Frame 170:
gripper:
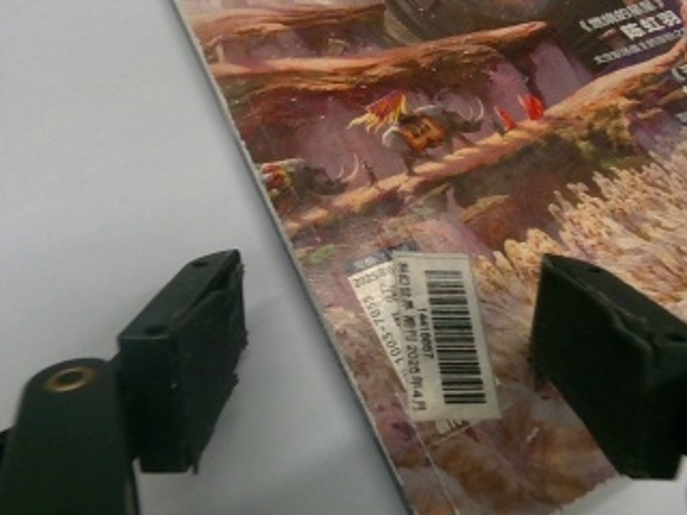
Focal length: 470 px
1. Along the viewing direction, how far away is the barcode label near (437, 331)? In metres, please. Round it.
0.11
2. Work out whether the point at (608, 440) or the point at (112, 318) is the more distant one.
point at (112, 318)
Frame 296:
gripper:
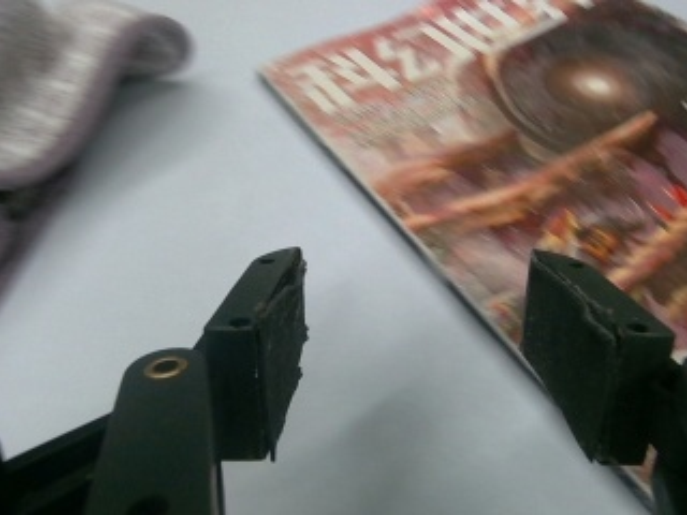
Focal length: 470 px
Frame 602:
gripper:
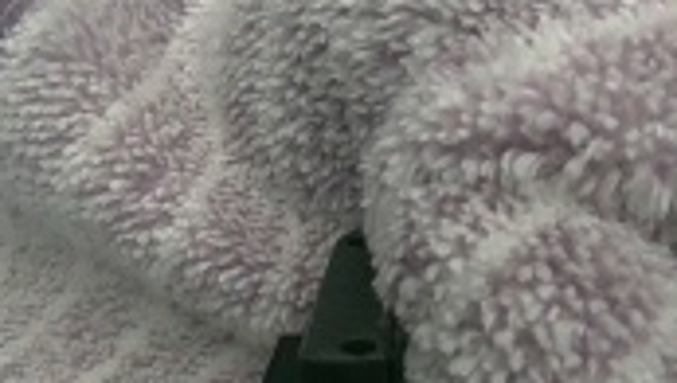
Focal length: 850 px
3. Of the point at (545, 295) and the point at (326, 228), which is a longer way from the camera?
point at (326, 228)
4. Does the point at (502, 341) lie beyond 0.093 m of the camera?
No.
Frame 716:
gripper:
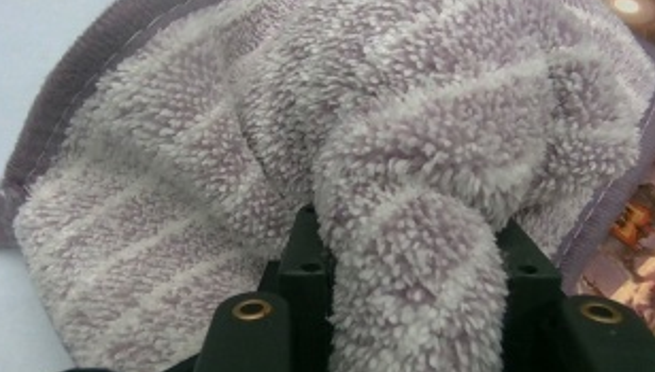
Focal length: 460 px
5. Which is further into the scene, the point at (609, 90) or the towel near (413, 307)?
point at (609, 90)
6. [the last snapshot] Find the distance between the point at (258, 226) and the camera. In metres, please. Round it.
0.10
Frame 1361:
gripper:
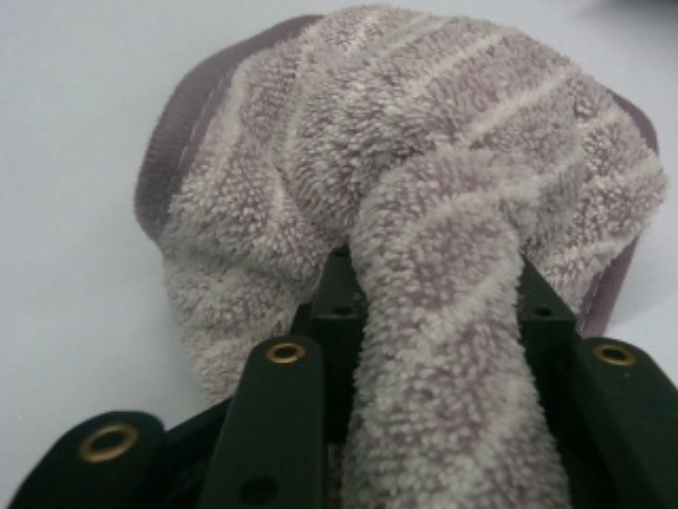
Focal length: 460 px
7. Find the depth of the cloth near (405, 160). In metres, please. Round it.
0.09
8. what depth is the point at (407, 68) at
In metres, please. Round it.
0.09
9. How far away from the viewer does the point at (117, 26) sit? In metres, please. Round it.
0.20
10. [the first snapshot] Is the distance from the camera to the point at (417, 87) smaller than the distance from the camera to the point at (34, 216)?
No.
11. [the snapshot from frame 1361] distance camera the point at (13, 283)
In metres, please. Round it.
0.14
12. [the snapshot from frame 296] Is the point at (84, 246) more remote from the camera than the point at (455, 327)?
Yes.
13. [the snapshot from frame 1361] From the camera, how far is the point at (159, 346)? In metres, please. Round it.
0.12
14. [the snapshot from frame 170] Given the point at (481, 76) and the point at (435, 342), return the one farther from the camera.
point at (481, 76)
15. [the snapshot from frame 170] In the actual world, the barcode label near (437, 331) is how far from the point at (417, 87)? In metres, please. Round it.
0.08
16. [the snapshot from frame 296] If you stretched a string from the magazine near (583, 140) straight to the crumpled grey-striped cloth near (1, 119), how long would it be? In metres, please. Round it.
0.22
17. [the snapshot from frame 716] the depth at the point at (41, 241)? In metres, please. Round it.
0.11
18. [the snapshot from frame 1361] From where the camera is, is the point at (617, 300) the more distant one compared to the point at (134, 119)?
No.
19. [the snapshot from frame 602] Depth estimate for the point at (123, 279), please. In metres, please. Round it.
0.11
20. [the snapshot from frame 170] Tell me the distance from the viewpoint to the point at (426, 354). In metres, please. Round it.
0.11
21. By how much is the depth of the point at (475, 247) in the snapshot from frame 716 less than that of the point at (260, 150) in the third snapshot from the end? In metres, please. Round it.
0.03
